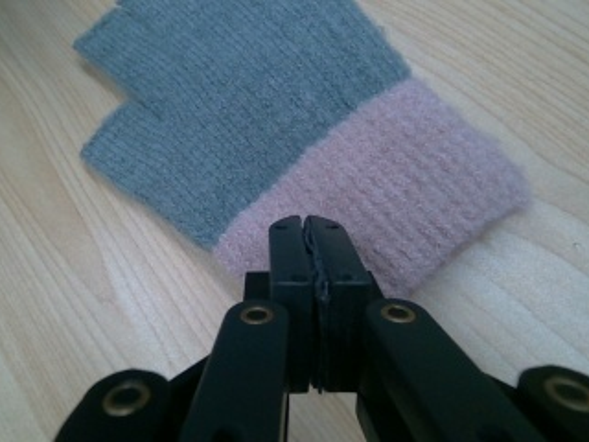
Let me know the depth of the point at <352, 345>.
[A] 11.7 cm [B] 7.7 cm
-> B
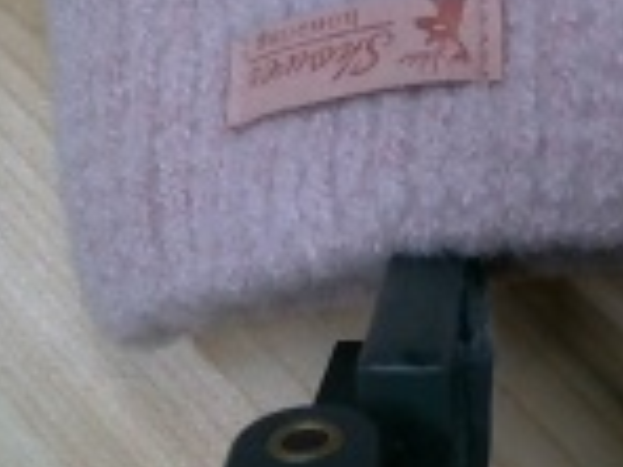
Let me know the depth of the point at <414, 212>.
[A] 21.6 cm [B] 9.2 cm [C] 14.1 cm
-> B
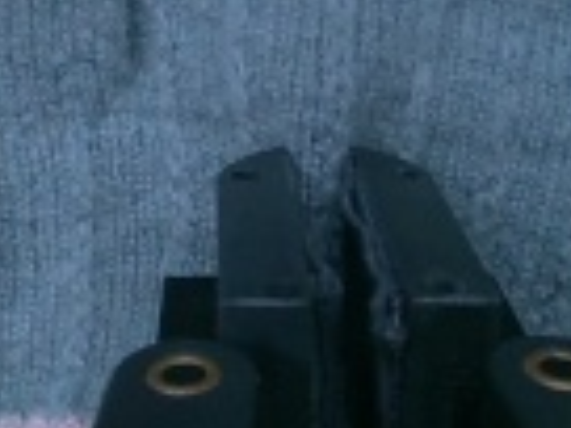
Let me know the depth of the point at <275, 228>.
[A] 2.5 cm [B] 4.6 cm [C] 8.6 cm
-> C
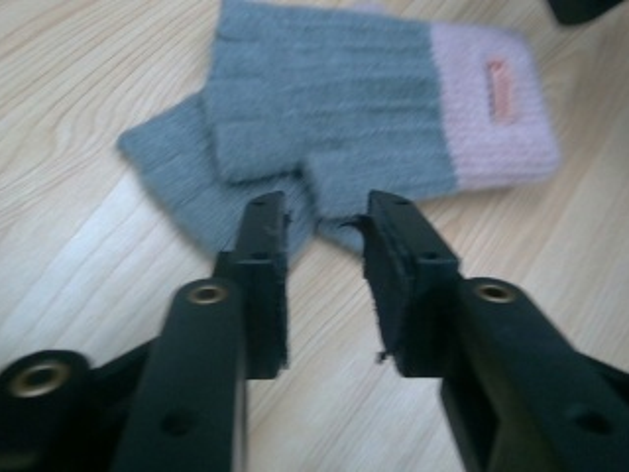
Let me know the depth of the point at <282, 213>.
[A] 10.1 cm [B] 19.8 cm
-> A
